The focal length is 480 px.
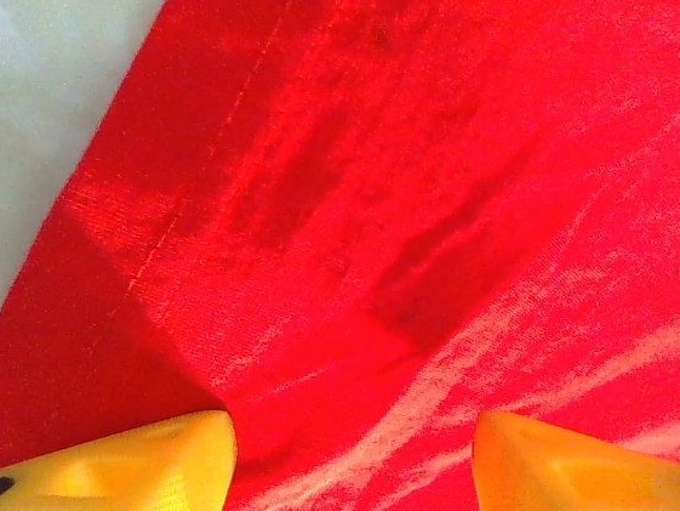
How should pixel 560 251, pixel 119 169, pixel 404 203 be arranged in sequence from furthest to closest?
1. pixel 560 251
2. pixel 404 203
3. pixel 119 169

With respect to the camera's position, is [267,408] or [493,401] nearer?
[267,408]

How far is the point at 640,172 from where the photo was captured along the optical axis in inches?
4.40

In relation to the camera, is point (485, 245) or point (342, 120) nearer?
point (342, 120)

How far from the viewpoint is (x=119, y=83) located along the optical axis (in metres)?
0.066

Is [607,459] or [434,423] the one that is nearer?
[607,459]

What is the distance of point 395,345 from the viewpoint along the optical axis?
0.330 feet

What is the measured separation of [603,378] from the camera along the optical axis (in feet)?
0.446

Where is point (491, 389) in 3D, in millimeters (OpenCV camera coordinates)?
(38, 33, 118)

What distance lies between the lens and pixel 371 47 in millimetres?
77

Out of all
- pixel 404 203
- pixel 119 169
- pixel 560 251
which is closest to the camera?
pixel 119 169

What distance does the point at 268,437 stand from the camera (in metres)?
0.096

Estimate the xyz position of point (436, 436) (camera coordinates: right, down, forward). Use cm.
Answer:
(2.4, 4.4, 11.6)

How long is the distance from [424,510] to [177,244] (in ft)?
0.318

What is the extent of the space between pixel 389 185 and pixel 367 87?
0.017 metres

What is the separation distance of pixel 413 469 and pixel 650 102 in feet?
0.333

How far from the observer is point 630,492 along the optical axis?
0.218ft

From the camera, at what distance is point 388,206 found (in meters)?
0.088

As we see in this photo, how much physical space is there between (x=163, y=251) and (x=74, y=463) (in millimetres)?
34

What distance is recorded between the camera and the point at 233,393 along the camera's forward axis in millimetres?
89

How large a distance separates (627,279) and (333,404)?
8.5 cm

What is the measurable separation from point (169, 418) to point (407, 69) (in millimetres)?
74

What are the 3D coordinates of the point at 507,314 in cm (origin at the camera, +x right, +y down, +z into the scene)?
(3.9, 1.4, 11.1)
